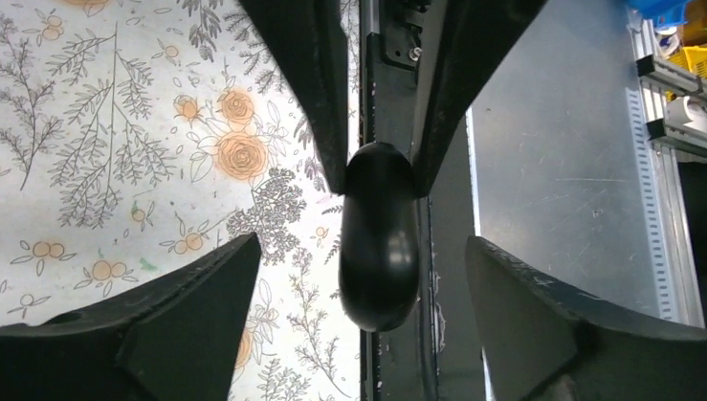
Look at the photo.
**Question:** Please report the distance between the lens and the point at (x=192, y=156).
a) 51 centimetres
b) 13 centimetres
c) 32 centimetres
d) 20 centimetres
**Answer:** c

**Question:** Please report the distance between the lens and the point at (x=587, y=354).
a) 6 centimetres
b) 53 centimetres
c) 13 centimetres
d) 26 centimetres
**Answer:** a

**Question:** Please report the distance between the lens and the point at (x=352, y=278).
a) 12 centimetres
b) 16 centimetres
**Answer:** a

**Question:** Please report the distance between the lens and the point at (x=415, y=319).
a) 39 centimetres
b) 76 centimetres
**Answer:** a

**Question:** Please report the distance between the lens and the point at (x=612, y=209).
a) 189 centimetres
b) 56 centimetres
c) 103 centimetres
**Answer:** b

**Question:** Please report the distance between the lens and the point at (x=696, y=101).
a) 122 centimetres
b) 72 centimetres
c) 42 centimetres
**Answer:** b

**Question:** How far would I have to move to get from the point at (x=352, y=278) to the point at (x=612, y=209) in a straight line?
a) 57 centimetres
b) 27 centimetres
**Answer:** a

